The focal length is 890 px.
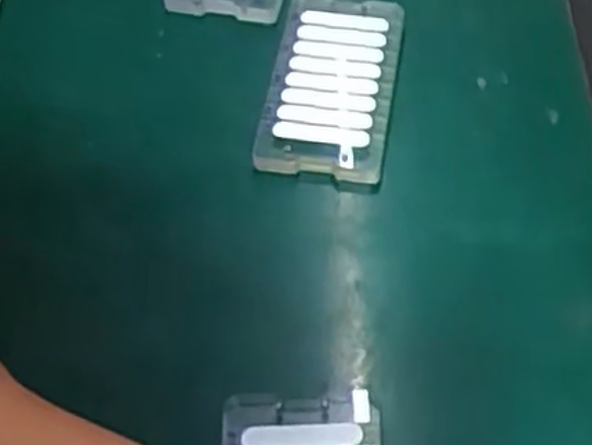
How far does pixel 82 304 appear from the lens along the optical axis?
44.3 cm

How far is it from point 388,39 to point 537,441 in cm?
23.8

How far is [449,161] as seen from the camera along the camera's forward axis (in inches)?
18.50

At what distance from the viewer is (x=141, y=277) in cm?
45.1

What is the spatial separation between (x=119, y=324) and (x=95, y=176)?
0.283 feet

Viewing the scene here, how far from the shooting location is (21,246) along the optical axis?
1.498ft

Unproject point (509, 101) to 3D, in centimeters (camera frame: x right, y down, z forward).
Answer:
(12.1, -6.8, 49.3)

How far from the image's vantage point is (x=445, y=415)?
1.317 ft

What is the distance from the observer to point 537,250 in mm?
439

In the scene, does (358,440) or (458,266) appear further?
(458,266)

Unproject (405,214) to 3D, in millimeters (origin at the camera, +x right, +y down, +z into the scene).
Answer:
(56, -4, 456)

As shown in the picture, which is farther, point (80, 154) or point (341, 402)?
point (80, 154)

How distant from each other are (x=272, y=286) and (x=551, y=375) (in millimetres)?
139

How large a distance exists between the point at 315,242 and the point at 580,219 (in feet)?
0.448

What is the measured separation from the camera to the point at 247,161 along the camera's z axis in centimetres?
48.1

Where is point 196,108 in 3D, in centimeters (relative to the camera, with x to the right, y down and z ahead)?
(-5.5, -6.4, 50.5)

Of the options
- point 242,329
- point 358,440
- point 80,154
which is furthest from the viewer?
point 80,154

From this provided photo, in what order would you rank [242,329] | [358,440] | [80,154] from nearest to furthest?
1. [358,440]
2. [242,329]
3. [80,154]

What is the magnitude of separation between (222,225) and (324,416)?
4.62 inches

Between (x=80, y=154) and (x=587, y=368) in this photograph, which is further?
(x=80, y=154)

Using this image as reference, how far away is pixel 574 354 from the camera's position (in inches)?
16.12

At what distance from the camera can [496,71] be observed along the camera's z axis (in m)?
0.505

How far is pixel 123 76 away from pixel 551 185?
0.822 feet
